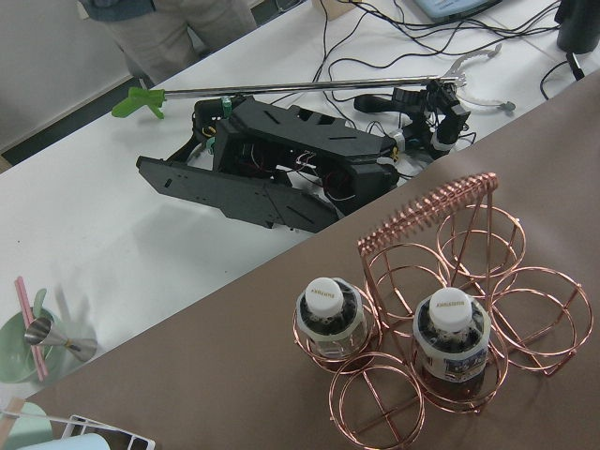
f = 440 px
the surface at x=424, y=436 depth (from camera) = 47.4 cm
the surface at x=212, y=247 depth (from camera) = 79.7 cm
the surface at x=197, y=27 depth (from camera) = 148.8 cm
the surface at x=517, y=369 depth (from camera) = 48.3 cm
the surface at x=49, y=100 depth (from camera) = 219.8 cm
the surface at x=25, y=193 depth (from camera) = 100.9 cm
